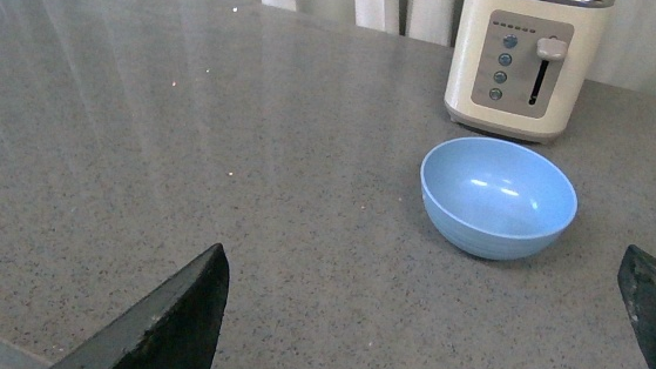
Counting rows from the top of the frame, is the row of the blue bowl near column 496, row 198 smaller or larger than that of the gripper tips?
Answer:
Smaller.
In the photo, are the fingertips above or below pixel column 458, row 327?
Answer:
Above.
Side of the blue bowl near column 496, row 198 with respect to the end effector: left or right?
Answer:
Right.
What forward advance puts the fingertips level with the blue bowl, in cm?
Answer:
Approximately 30.8 centimetres.
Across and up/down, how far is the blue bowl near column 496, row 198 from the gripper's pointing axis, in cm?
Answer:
Right 11.2 centimetres, down 19.3 centimetres.
